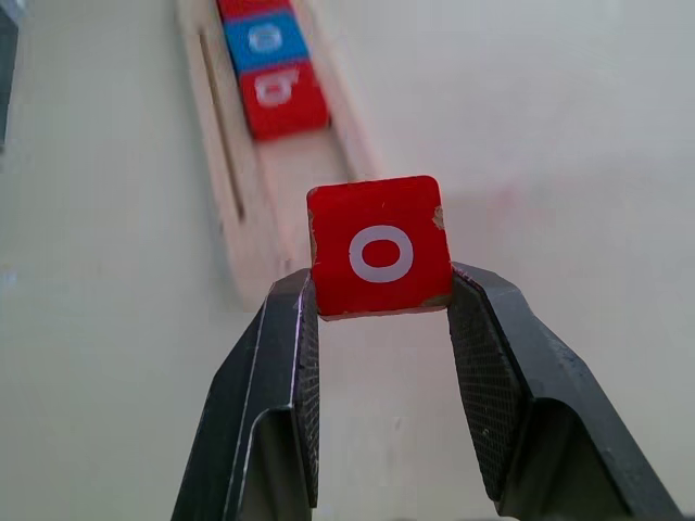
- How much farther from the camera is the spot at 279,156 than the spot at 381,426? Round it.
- by 4 cm
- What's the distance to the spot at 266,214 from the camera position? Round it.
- 16 cm.
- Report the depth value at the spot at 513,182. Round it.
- 17 cm or so.
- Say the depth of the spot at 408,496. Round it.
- That's 12 cm.
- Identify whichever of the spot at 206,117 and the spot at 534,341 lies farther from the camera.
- The spot at 206,117, I'd say.
